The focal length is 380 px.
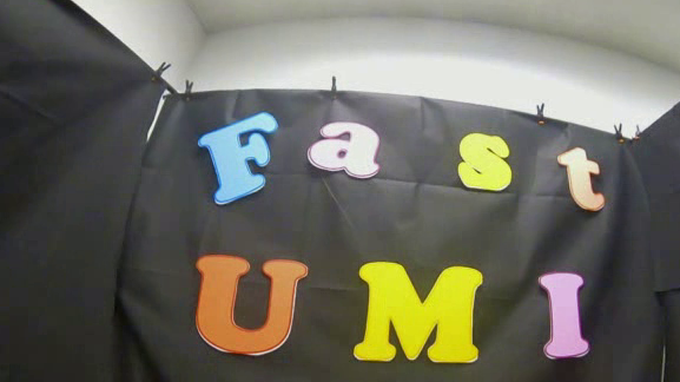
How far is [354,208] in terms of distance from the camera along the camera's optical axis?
3.595ft

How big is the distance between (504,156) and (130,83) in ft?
4.287

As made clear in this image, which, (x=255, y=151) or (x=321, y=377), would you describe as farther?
(x=255, y=151)

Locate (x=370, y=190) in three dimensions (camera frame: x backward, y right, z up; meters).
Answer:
(-1.124, 0.090, 0.003)

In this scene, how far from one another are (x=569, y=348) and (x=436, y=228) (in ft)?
1.829

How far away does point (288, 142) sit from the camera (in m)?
1.236

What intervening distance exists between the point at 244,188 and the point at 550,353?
41.38 inches

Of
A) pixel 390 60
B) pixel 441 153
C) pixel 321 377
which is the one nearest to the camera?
pixel 321 377

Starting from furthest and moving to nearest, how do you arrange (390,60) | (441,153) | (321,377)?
(390,60), (441,153), (321,377)

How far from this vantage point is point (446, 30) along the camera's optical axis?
7.271ft

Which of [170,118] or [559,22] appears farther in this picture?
[559,22]

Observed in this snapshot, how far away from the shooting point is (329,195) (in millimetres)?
1120

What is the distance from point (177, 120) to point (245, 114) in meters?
0.255

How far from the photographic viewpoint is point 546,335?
2.787 ft

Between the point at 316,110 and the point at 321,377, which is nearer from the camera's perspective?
the point at 321,377

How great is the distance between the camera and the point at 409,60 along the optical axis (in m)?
2.015

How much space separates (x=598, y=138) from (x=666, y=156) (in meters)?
0.295

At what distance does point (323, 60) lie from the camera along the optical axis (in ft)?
6.758

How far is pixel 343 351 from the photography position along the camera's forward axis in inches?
34.44

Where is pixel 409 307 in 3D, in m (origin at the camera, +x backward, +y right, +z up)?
(-0.940, 0.185, -0.346)

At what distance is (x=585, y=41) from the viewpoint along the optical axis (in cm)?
217.5

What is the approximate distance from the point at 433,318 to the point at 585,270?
1.668 feet

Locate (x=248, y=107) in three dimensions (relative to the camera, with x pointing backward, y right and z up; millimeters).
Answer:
(-1328, -331, 357)
